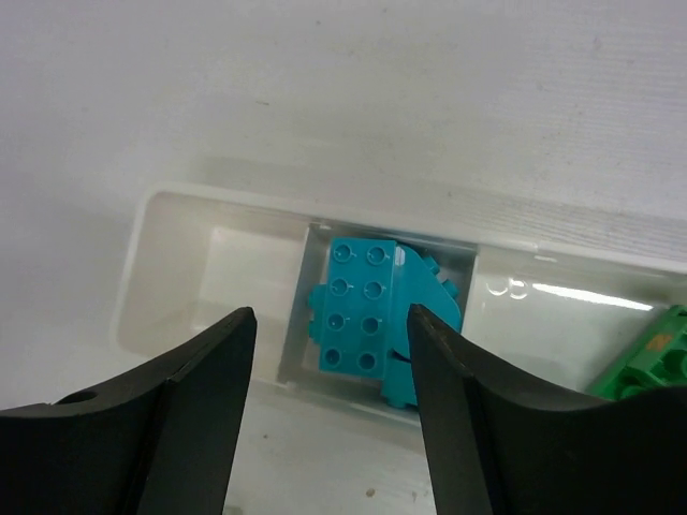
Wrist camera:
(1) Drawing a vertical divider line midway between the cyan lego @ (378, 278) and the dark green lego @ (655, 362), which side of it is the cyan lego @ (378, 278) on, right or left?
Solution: left
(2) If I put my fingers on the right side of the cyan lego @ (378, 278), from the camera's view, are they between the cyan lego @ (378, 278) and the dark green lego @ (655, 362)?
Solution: yes
